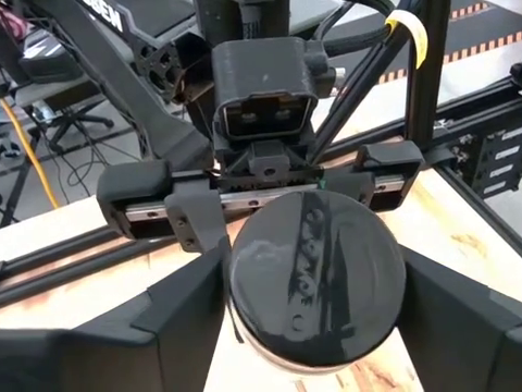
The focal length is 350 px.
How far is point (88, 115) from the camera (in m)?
2.630
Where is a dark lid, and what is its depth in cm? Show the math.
Pixel: (315, 277)
Endpoints: (229, 264), (403, 291)
Apparent span = √((403 - 229)² + (291 - 264)²) = 176 px
Real span ≈ 4.3 cm
Distance from the camera = focal length · real span / apparent span = 350 · 4.3 / 176 = 8.6 cm
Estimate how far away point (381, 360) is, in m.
0.374
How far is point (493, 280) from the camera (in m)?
0.410
